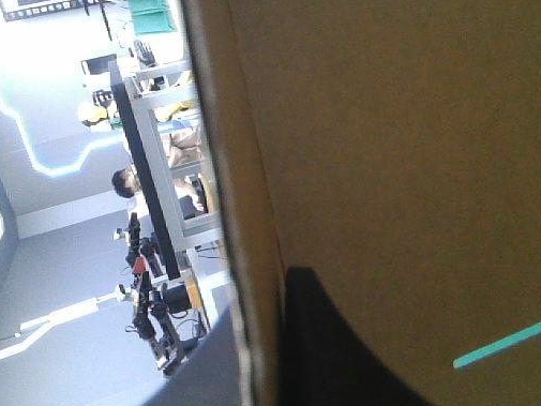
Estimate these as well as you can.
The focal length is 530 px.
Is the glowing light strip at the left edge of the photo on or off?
The light strip is on.

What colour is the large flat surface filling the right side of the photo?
It is brown.

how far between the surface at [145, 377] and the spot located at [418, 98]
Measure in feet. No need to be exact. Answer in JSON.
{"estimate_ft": 11}

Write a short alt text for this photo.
A tilted view of a workshop or lab with robot arms and a person in the background, partly blocked by a large surface up close.

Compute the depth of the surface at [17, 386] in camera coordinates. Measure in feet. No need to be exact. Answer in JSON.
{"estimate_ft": 11}

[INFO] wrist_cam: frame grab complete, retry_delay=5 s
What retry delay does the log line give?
5 s

